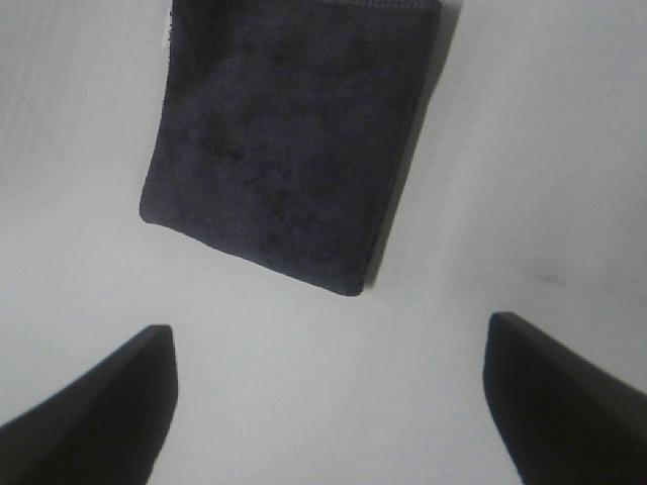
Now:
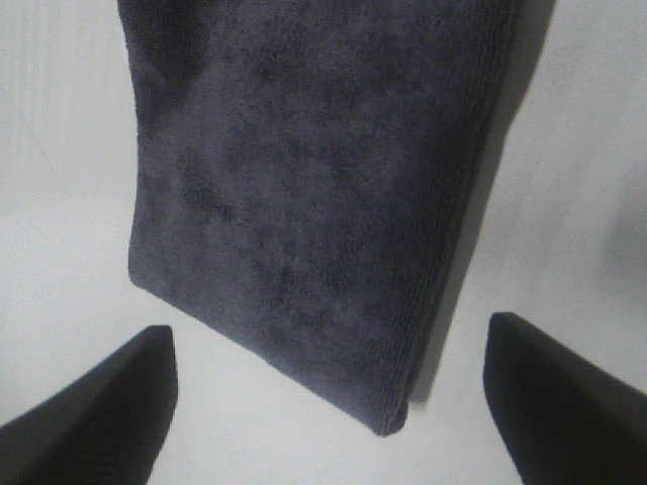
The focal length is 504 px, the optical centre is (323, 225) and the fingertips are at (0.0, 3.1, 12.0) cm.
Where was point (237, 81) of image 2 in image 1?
[256, 63]
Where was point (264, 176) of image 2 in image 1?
[270, 127]
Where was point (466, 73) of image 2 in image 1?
[410, 62]
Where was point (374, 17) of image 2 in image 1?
[355, 29]
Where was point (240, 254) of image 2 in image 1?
[245, 183]
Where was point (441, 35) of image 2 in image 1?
[396, 41]
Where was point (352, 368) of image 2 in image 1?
[331, 248]
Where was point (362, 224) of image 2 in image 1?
[341, 154]
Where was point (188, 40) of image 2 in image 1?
[219, 35]
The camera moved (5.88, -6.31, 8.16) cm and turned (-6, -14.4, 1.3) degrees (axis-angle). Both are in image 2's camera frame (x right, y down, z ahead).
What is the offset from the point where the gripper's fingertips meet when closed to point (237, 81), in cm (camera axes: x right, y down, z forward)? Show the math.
Match in image 1: (256, 63)
Lens distortion: small
Corrected for the turn = (256, 63) rotated by (6, 14.4, -1.3) degrees = (379, 3)
Parallax in x = 379 - 237 = 142 px
Pixels from centre = 379 - 323 = 56 px
Depth = (focal length * move right - pixels from centre * move ahead) / parallax = (504 * 5.88 - 56 * 8.16) / 142 = (2963.52 - 456.96) / 142 = 2506.56 / 142 = 17.7 cm
Right of the camera = (x - centre x) * depth / focal length = (237 - 323) * 17.7 / 504 = -3.0 cm
Down from the camera = (y - centre y) * depth / focal length = (81 - 225) * 17.7 / 504 = -5.1 cm
From the fingertips = (right, down, depth) - fingertips = (-3.0, -5.1, 17.7) - (0.0, 3.1, 12.0) = (-3.0, -8.2, 5.7) cm
Between the fingers? no
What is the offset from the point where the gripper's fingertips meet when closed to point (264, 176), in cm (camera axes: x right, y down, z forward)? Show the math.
Match in image 1: (270, 127)
Lens distortion: small
Corrected for the turn = (270, 127) rotated by (6, 14.4, -1.3) degrees = (395, 70)
Parallax in x = 395 - 264 = 131 px
Pixels from centre = 395 - 323 = 72 px
Depth = (focal length * move right - pixels from centre * move ahead) / parallax = (504 * 5.88 - 72 * 8.16) / 131 = (2963.52 - 587.52) / 131 = 2376 / 131 = 18.1 cm
Right of the camera = (x - centre x) * depth / focal length = (264 - 323) * 18.1 / 504 = -2.1 cm
Down from the camera = (y - centre y) * depth / focal length = (176 - 225) * 18.1 / 504 = -1.8 cm
From the fingertips = (right, down, depth) - fingertips = (-2.1, -1.8, 18.1) - (0.0, 3.1, 12.0) = (-2.1, -4.9, 6.1) cm
Between the fingers? no
